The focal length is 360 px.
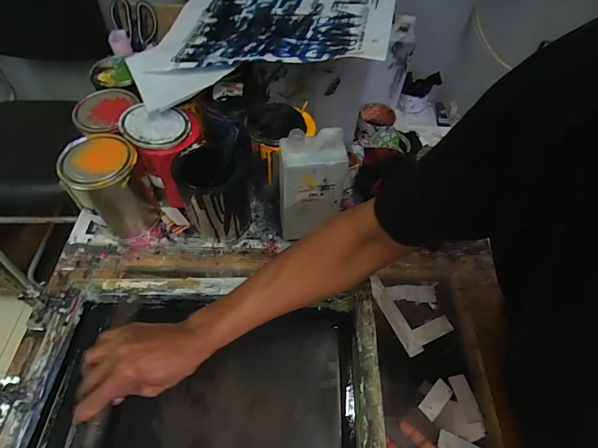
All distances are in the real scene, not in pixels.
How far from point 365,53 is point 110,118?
41.9 centimetres

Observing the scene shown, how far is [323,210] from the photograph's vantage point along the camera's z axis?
22.92 inches

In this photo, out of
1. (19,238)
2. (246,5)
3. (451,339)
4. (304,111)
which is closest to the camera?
(451,339)

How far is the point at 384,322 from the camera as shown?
56.7cm

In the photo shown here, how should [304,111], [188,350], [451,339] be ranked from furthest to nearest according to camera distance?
[304,111] → [451,339] → [188,350]

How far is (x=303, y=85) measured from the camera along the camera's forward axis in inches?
24.88

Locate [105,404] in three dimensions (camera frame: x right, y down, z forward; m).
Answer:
(-0.200, 0.186, 0.376)

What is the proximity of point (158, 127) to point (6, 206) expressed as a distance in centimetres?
52.4

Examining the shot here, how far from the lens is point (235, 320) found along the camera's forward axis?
41.9 cm

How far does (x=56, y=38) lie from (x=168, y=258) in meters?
0.65

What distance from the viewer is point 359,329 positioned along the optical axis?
1.655ft

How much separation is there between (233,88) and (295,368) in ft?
1.54

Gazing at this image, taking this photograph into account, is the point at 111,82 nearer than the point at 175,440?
No

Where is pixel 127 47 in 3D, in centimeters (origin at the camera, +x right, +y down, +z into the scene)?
(-33.2, -34.3, 69.4)

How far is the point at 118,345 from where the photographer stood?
1.303 ft

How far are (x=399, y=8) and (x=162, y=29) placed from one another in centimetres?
47.9

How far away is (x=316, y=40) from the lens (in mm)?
598

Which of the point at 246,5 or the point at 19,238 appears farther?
the point at 19,238

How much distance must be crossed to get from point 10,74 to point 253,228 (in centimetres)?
77.4

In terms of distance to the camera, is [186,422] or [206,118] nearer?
[186,422]

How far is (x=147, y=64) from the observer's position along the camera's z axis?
0.62 m

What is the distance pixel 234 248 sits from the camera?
626 millimetres

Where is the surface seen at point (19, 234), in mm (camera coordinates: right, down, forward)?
(-816, 29, 1064)
